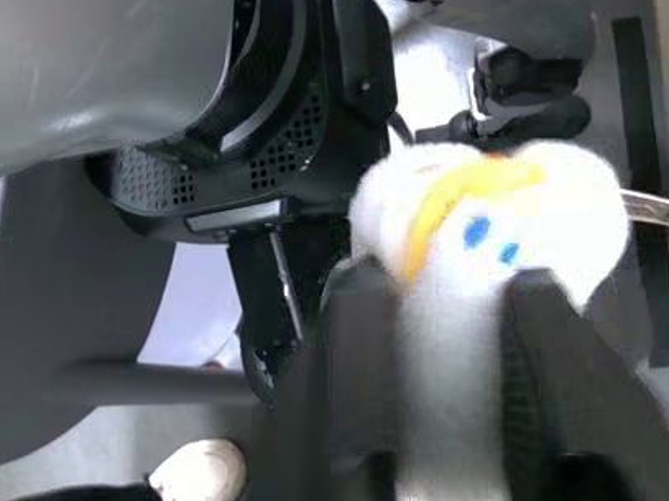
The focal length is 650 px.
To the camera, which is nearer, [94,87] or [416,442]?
[416,442]

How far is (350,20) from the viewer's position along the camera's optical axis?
7.66 inches

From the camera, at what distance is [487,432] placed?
8.5cm

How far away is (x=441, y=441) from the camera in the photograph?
8.6cm

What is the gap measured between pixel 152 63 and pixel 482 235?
0.249 feet

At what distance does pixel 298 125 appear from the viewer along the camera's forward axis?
0.624ft

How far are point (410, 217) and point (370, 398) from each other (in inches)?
1.20

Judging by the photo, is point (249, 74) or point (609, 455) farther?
point (249, 74)

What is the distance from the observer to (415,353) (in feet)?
0.28

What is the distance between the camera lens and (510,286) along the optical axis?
0.279ft

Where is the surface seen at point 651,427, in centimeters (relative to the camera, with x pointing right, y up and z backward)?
(3.1, -1.8, -6.3)

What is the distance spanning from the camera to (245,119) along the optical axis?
0.597 feet

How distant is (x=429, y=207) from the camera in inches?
3.49

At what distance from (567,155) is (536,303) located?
0.03 m

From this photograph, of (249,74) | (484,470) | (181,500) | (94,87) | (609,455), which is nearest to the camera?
(609,455)

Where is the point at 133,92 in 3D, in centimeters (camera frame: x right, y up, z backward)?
(-3.9, 3.1, -12.7)

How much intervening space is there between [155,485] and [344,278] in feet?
3.12
